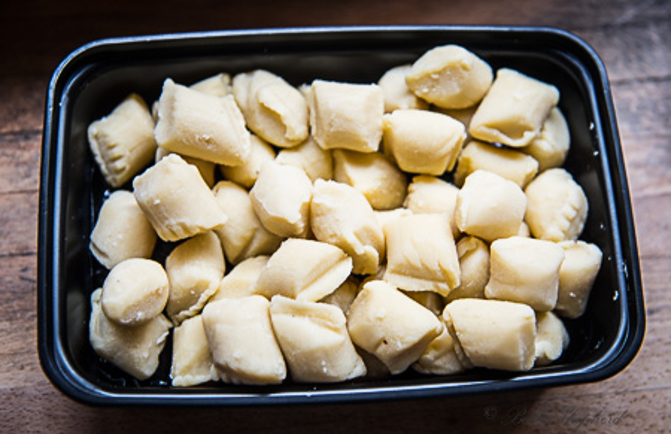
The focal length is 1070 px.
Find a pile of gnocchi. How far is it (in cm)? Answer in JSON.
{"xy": [339, 224], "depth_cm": 36.5}
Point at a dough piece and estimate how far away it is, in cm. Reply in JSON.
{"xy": [315, 342], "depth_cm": 35.1}
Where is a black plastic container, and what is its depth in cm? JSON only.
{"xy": [306, 63], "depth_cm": 39.9}
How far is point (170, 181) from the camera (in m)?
0.36
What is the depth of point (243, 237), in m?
0.38
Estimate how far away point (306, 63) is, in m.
0.40
